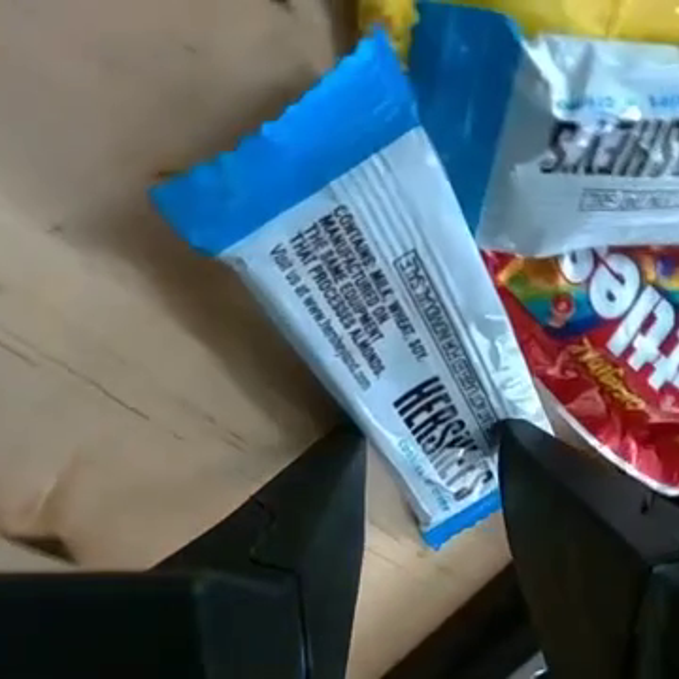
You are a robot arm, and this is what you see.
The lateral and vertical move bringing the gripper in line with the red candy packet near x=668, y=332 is 40 mm to the right and 19 mm up.
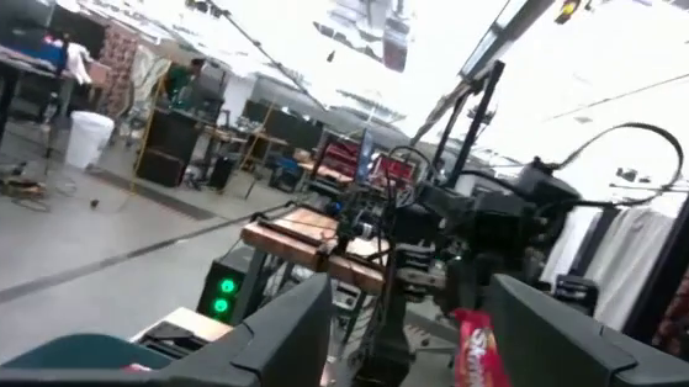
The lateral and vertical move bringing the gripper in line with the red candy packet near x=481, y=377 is 61 mm to the right and 140 mm down.
